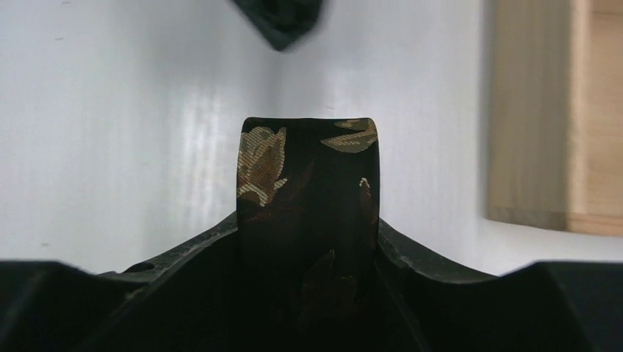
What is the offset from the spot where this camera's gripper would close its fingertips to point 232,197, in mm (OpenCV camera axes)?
(-34, -7, 2)

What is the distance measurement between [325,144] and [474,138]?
96 mm

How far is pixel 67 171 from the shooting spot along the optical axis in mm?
149

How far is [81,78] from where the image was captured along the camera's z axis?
0.498ft

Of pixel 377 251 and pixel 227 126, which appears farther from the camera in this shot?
pixel 227 126

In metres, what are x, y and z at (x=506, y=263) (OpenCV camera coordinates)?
(0.098, 0.044, 0.156)

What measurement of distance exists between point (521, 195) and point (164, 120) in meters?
0.165

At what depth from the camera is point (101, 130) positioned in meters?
0.151

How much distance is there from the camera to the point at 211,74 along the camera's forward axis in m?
0.155

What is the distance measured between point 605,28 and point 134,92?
9.41 inches

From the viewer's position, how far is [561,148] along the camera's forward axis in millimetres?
115

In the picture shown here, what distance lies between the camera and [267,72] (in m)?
0.156

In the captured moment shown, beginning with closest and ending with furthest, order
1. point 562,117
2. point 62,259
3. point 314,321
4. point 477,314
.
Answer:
point 477,314 < point 314,321 < point 562,117 < point 62,259

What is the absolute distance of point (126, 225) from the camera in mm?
149

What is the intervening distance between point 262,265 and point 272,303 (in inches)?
0.46

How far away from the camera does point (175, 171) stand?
151 mm

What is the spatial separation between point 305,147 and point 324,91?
63mm

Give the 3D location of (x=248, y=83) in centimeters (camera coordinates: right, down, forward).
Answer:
(-3.0, -4.5, 15.5)

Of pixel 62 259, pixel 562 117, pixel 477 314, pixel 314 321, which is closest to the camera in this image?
pixel 477 314

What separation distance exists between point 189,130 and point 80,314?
124 mm

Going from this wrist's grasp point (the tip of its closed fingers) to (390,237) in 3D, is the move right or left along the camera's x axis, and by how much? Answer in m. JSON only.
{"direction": "right", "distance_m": 0.028}

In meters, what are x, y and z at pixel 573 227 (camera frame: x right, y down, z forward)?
(0.092, 0.018, 0.109)

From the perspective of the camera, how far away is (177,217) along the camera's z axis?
0.150 meters

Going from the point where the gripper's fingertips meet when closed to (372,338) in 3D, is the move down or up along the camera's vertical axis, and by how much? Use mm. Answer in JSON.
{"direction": "down", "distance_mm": 33}

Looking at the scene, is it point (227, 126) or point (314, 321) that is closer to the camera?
point (314, 321)

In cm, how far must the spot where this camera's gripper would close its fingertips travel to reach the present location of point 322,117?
4.8

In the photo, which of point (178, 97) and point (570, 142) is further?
point (178, 97)
